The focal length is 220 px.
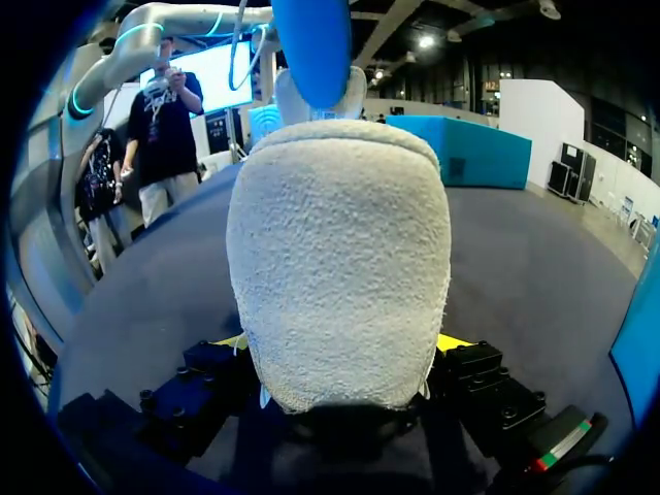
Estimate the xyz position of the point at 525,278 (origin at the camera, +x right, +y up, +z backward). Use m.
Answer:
(0.184, -0.026, -0.163)

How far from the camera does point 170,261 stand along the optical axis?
22.1 centimetres

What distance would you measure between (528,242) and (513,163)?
0.30 meters

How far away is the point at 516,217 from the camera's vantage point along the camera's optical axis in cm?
28.0

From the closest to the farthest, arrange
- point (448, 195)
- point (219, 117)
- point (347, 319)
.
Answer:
point (347, 319) < point (448, 195) < point (219, 117)

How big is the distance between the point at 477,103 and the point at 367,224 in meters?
7.27

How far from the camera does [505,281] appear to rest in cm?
16.6

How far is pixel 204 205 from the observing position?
387mm

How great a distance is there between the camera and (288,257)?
55 millimetres

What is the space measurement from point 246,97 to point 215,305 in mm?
1955

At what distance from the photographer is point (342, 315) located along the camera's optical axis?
2.23 inches

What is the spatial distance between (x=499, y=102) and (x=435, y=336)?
22.666ft

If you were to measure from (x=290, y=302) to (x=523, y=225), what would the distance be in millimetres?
364

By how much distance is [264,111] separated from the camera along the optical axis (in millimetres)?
2507

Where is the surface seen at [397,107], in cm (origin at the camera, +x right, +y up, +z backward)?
(154.9, 425.3, -516.5)

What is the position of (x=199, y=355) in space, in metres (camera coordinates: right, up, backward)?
(-0.057, -0.040, -0.064)

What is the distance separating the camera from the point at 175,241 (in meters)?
0.26

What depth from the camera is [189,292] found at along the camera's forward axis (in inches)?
6.81

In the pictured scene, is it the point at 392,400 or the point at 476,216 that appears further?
the point at 476,216

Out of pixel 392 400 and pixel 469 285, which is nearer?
pixel 392 400

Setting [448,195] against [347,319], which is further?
[448,195]

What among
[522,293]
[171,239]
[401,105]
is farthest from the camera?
[401,105]
